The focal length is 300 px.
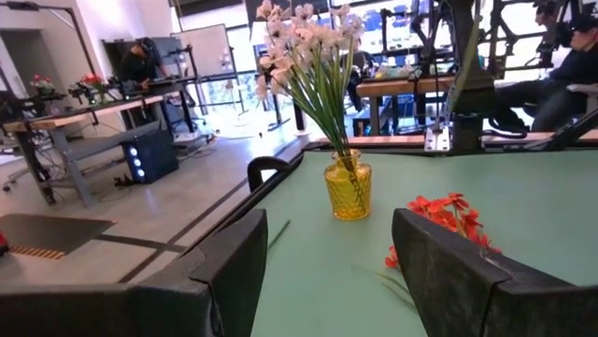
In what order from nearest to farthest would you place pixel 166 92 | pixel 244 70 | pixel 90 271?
pixel 90 271 < pixel 166 92 < pixel 244 70

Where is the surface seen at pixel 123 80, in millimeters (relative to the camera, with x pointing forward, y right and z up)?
(3413, -2027, 1025)

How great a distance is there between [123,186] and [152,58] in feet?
4.97

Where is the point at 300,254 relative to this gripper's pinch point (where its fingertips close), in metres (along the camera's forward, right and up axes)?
(0.301, -0.012, -0.093)

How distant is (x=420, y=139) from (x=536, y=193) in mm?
316

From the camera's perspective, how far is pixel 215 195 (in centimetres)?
272.9

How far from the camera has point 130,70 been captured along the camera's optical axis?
345.2 centimetres

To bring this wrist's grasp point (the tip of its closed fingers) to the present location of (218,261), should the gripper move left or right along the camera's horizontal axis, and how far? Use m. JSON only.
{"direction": "left", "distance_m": 0.029}

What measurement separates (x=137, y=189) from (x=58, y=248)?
1007 millimetres

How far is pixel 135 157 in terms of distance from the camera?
10.293 feet

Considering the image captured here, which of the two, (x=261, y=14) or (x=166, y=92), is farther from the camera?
(x=166, y=92)

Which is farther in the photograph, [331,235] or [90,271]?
[90,271]

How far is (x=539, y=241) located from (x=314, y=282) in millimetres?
278

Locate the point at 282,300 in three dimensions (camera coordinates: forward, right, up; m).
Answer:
(0.338, -0.022, -0.145)

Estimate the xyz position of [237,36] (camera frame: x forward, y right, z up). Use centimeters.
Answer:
(508.4, -108.4, 226.1)

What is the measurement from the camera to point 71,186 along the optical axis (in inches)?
112.27

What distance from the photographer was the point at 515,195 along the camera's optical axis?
0.46m

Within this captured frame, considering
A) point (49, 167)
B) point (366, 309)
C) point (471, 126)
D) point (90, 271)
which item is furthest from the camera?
point (49, 167)

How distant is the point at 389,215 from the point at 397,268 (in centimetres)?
12.2

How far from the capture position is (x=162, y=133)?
333.6 cm

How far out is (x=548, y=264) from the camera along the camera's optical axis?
327 millimetres

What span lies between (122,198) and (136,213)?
0.50m

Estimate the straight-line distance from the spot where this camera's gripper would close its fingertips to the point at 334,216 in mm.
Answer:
385

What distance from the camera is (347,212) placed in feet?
1.54

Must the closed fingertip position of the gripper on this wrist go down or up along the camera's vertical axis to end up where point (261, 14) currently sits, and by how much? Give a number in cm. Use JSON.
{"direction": "up", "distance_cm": 22.4}

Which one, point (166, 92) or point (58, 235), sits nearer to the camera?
point (58, 235)

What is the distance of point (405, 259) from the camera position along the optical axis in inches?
3.74
